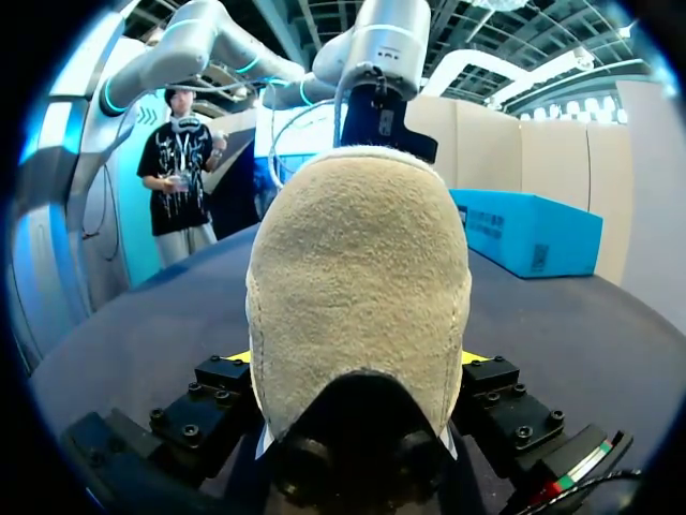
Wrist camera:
Which one is closer to the lens, the point at x=228, y=225 or the point at x=474, y=380, in this image?
The point at x=474, y=380.

The point at x=206, y=237 is how far from the camera? (Unit: m) A rough figure will do.
1.10 meters.

Compared with the point at x=245, y=195, is the point at x=360, y=197 farther from the camera?
No.

Can you tell if the point at x=550, y=296 is closer to the camera than the point at x=224, y=161?
Yes.

Say how far the point at x=245, y=195 is from the point at x=360, y=197. (Unit: m) A rough figure will do.
2.11 meters.

Please determine how far apart the point at x=224, y=161 and the point at x=474, y=380 are. (Unit: m) A rough figure will do.
2.13 meters.

